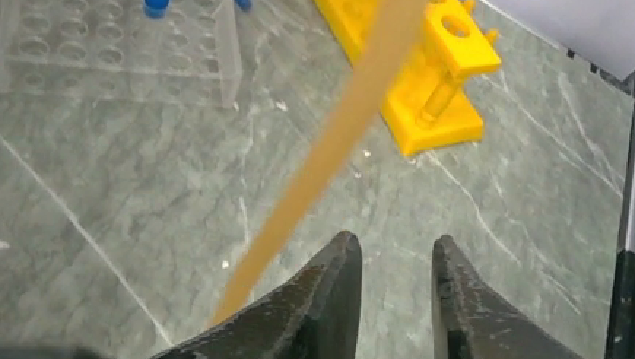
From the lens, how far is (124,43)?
396mm

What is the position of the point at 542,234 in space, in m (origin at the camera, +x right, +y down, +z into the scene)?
(0.169, 0.042, 0.456)

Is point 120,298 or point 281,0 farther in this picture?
point 281,0

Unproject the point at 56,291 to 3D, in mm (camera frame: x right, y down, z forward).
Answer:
(-126, 55, 334)

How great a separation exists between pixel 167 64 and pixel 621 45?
48.9 centimetres

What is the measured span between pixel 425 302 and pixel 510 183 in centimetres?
14.0

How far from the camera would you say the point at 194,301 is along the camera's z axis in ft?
1.15

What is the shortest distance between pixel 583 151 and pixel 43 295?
42.4 cm

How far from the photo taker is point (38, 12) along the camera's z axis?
38.8 cm

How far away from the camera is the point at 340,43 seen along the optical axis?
503mm

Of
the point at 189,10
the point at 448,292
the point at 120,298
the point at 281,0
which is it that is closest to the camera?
the point at 448,292

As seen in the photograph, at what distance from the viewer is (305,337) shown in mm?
89

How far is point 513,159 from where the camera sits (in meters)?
0.49

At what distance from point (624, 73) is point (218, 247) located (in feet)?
1.67

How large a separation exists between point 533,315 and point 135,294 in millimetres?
250

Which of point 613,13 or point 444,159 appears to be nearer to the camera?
point 444,159

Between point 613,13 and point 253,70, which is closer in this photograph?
point 253,70

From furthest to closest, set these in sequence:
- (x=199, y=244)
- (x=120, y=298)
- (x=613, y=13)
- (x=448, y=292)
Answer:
(x=613, y=13), (x=199, y=244), (x=120, y=298), (x=448, y=292)

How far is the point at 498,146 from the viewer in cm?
49.7

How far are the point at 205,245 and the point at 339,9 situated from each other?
0.764ft

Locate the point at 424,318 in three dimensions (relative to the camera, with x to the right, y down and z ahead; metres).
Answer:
(0.066, 0.086, 0.386)

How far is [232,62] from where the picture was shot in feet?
1.33

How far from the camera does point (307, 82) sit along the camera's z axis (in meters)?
0.47
